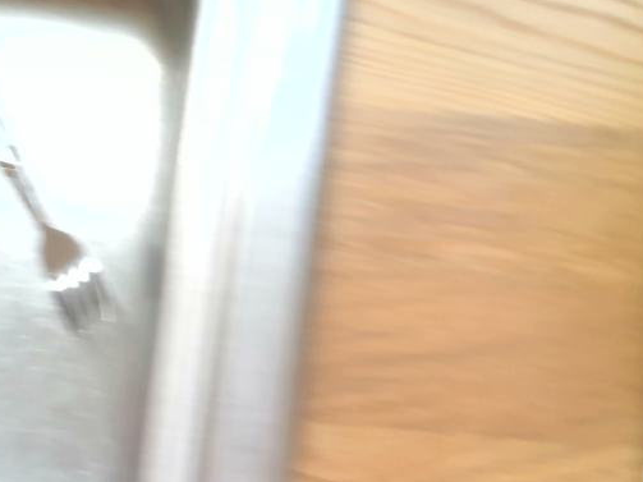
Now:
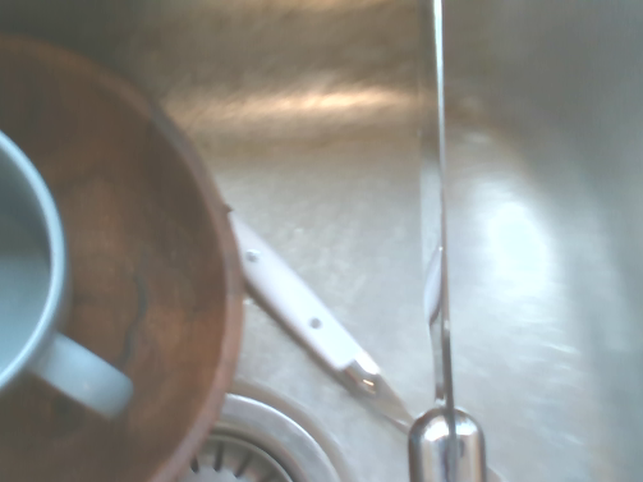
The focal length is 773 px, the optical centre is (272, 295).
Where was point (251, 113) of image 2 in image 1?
out of view
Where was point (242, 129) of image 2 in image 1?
out of view
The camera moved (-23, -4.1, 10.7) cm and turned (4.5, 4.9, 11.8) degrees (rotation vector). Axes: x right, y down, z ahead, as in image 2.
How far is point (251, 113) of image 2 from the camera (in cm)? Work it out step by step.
Same point in image 1: out of view, so can't triangulate
Depth by eye: about 30.7 cm
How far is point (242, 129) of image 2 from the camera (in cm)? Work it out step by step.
Same point in image 1: out of view, so can't triangulate
Depth by eye: about 30.8 cm
